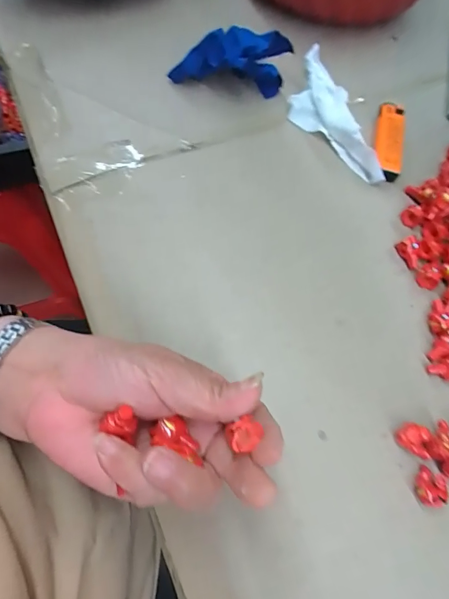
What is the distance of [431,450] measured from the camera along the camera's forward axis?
0.239m

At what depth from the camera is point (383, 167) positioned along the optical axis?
1.071 feet

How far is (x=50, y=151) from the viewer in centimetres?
32.6

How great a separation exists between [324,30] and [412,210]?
28.3 centimetres

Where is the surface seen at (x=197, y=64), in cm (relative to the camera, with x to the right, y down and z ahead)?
(-2.4, -21.4, 34.4)

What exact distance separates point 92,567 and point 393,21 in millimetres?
589

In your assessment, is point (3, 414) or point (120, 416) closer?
point (120, 416)

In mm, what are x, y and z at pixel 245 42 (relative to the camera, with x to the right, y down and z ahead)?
(19, -236, 349)

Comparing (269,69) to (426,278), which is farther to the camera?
(269,69)

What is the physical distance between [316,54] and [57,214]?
0.296 meters

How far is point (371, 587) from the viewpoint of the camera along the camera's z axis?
22.1 centimetres

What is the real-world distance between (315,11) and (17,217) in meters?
0.529

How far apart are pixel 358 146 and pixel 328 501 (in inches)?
10.89

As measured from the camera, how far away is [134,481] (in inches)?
6.66

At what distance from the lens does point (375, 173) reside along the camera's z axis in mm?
330

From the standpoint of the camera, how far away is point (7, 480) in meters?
0.211

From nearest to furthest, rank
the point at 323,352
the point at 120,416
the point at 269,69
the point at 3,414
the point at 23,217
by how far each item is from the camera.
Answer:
the point at 120,416
the point at 3,414
the point at 323,352
the point at 269,69
the point at 23,217

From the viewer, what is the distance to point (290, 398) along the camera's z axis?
0.844ft

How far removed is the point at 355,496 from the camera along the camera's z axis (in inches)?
9.41

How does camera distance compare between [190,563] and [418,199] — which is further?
[418,199]

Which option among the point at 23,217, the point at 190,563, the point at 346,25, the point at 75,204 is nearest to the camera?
the point at 190,563

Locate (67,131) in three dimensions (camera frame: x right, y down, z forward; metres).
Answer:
(-0.139, -0.150, 0.337)

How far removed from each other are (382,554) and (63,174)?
0.358 metres
